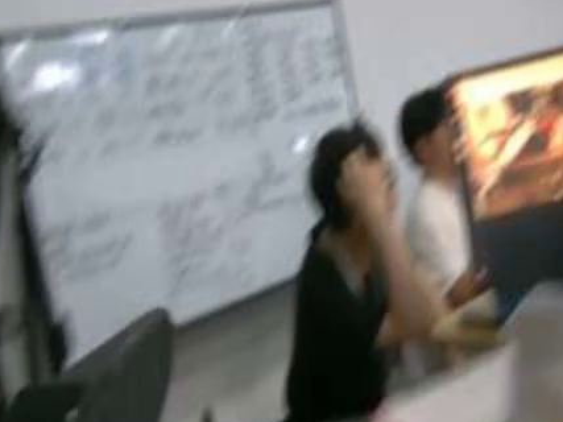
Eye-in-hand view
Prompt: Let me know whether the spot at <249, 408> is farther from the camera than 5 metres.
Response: Nope

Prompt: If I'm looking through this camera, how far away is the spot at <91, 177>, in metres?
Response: 2.36 metres

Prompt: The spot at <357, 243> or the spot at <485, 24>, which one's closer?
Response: The spot at <357, 243>

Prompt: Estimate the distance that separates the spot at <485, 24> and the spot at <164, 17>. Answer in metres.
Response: 1.78 metres

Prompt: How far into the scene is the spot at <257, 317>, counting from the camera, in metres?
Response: 2.86 metres

